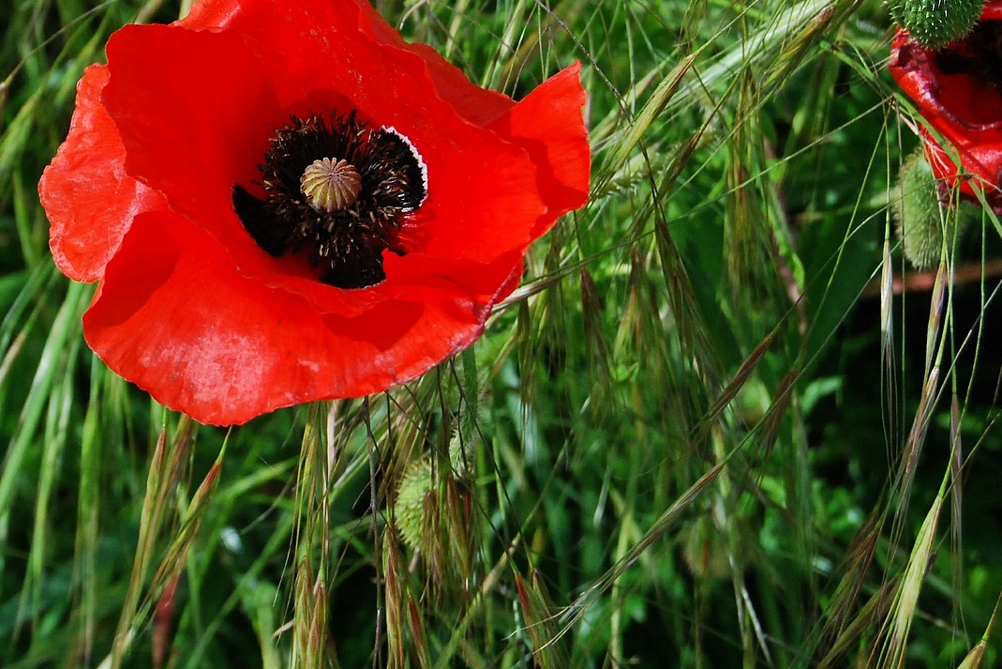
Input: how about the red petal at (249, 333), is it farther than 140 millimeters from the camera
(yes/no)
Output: Yes
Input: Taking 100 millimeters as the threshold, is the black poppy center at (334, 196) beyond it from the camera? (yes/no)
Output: Yes
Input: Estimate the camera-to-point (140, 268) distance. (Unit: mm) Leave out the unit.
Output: 257
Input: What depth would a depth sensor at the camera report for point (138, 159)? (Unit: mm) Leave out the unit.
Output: 253
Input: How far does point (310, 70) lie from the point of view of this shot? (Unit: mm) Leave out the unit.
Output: 287
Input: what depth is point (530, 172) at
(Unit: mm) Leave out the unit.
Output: 254
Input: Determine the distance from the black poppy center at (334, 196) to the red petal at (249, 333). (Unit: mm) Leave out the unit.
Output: 36
